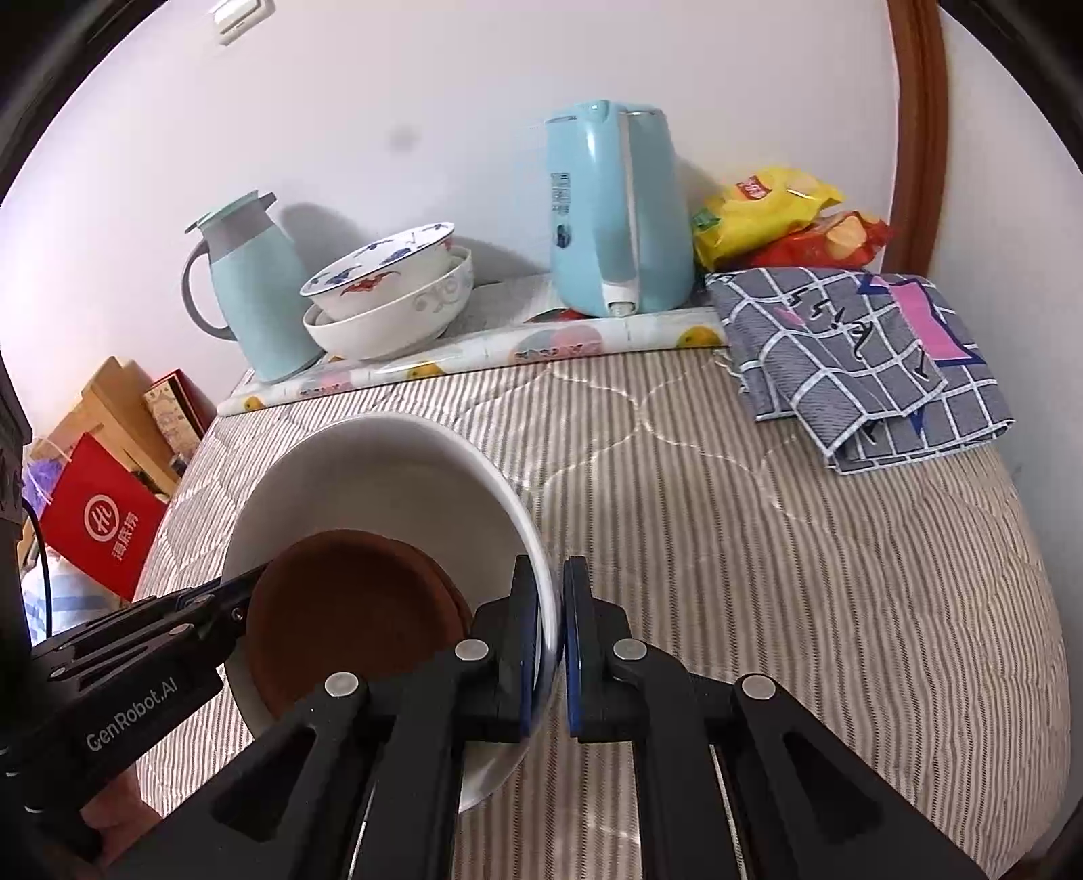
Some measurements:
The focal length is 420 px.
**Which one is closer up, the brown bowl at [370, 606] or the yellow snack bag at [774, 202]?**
The brown bowl

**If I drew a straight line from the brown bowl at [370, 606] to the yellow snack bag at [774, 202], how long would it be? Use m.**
0.462 meters

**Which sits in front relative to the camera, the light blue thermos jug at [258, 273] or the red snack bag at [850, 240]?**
The red snack bag

